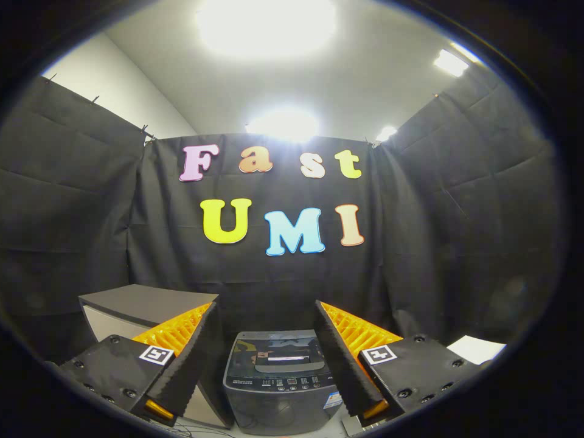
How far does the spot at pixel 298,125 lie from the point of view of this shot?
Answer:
275.0 cm
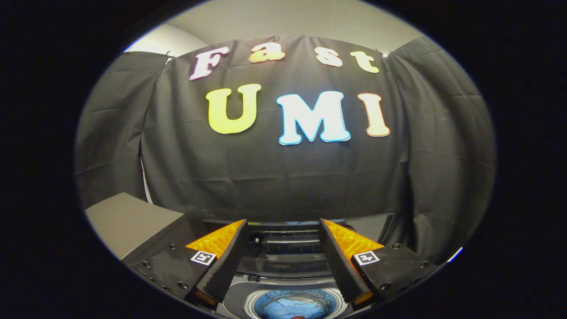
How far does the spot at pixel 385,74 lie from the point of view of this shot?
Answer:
62.4 cm
